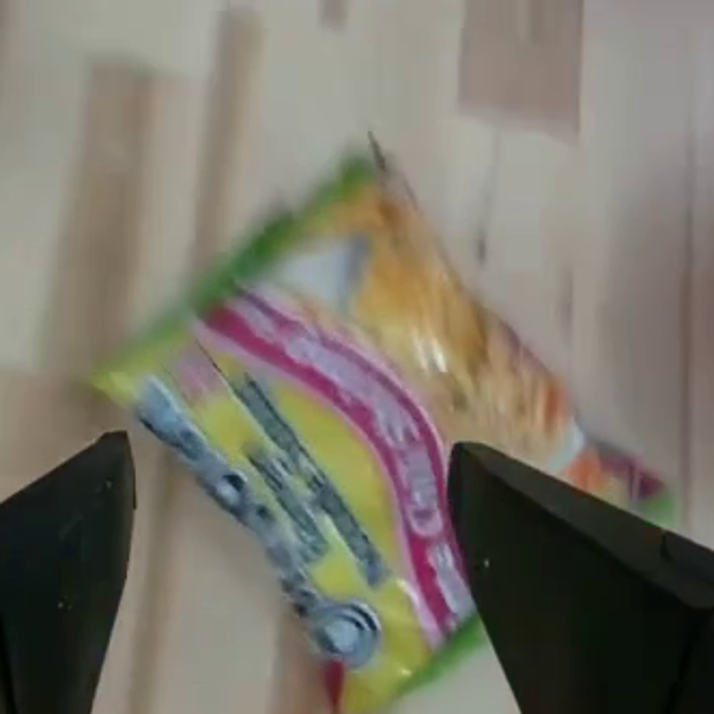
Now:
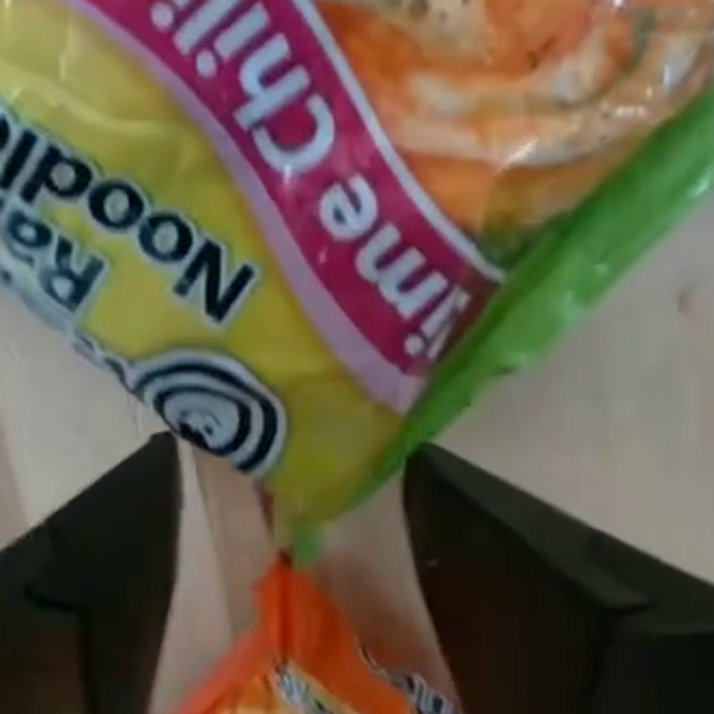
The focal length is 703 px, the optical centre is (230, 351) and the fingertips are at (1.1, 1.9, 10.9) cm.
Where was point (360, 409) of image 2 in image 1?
[418, 649]
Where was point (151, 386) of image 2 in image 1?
[328, 611]
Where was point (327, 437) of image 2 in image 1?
[399, 659]
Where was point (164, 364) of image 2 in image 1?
[342, 602]
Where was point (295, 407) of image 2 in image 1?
[390, 638]
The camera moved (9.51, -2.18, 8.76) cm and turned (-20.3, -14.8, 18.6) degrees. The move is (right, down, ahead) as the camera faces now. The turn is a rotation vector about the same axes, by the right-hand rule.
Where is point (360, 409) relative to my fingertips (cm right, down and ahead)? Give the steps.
Match in image 1: (418, 649)
Lens distortion: small
Without the rotation = (418, 649) rotated by (20.3, 14.8, -18.6) degrees = (662, 298)
Disparity in x = 662 - 360 = 302 px
Pixels from centre = 662 - 230 = 432 px
Depth = (focal length · move right - pixels from centre · move ahead) / disparity = (703 · 9.51 - 432 · 8.76) / 302 = (6685.53 - 3784.32) / 302 = 2901.21 / 302 = 9.6 cm
Right of the camera = (x - centre x) · depth / focal length = (360 - 230) · 9.6 / 703 = 1.8 cm
Down from the camera = (y - centre y) · depth / focal length = (409 - 351) · 9.6 / 703 = 0.8 cm
Offset = (right, down, depth) - fingertips = (1.8, 0.8, 9.6) - (1.1, 1.9, 10.9) = (0.7, -1.1, -1.3) cm
Would closing now pinch that exact spot? maybe
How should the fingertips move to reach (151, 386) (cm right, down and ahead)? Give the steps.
Match in image 1: (328, 611)
Lens distortion: small
Without the rotation = (328, 611) rotated by (20.3, 14.8, -18.6) degrees = (553, 289)
Disparity in x = 553 - 151 = 402 px
Pixels from centre = 553 - 230 = 323 px
Depth = (focal length · move right - pixels from centre · move ahead) / disparity = (703 · 9.51 - 323 · 8.76) / 402 = (6685.53 - 2829.48) / 402 = 3856.05 / 402 = 9.6 cm
Right of the camera = (x - centre x) · depth / focal length = (151 - 230) · 9.6 / 703 = -1.1 cm
Down from the camera = (y - centre y) · depth / focal length = (386 - 351) · 9.6 / 703 = 0.5 cm
Offset = (right, down, depth) - fingertips = (-1.1, 0.5, 9.6) - (1.1, 1.9, 10.9) = (-2.2, -1.4, -1.3) cm
Would closing now pinch that exact spot? maybe
